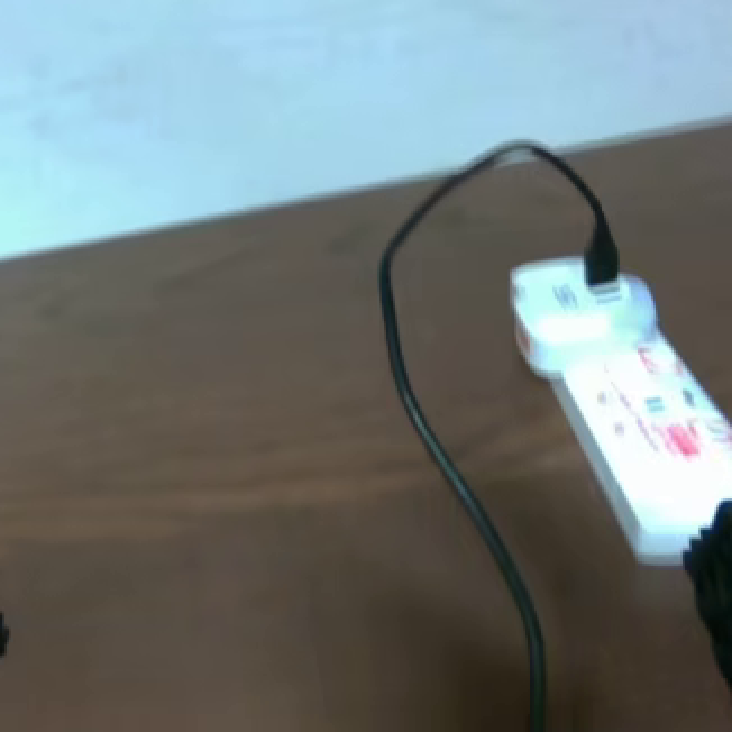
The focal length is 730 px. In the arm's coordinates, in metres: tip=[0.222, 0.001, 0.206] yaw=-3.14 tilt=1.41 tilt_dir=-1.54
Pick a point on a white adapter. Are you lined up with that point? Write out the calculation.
White adapter: at (665, 450)
Going straight down, the gripper lands: below the picture
Offset right in the picture ≈ 0.135 m
Offset up in the picture ≈ 0.190 m
Picture right, in the arm's axes = (cos(yaw), sin(yaw)) = (cos(-3.14), sin(-3.14)) = (-1.000, -0.002)
Picture up, in the arm's axes = (-sin(yaw), cos(yaw)) = (0.002, -1.000)
Move = offset right × picture right + offset up × picture up = 0.135 × (-1.000, -0.002) + 0.190 × (0.002, -1.000) = (-0.135, -0.190) m
New position = tip + move = (0.222, 0.001) + (-0.135, -0.190) = (0.087, -0.189) m
Length of the move = √((-0.135)² + (-0.190)²) = 0.233 m
Lined up (within 0.02 m)? 0.233 ≥ 0.02, so no
